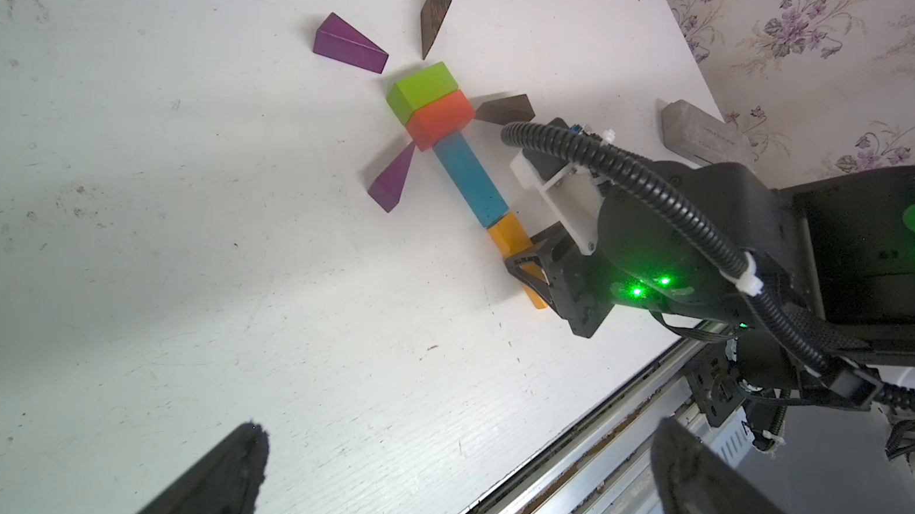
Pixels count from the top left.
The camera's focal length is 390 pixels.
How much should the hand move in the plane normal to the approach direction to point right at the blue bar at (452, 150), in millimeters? 7 millimeters left / 28 millimeters down.
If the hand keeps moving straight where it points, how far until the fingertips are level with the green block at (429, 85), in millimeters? Approx. 322 millimeters.
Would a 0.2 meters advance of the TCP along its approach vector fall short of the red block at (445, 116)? Yes.
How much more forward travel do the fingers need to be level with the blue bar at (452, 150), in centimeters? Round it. Approx. 30 centimeters.
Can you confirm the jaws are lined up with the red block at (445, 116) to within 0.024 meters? Yes.
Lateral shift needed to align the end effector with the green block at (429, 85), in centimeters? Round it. 3 centimeters left.
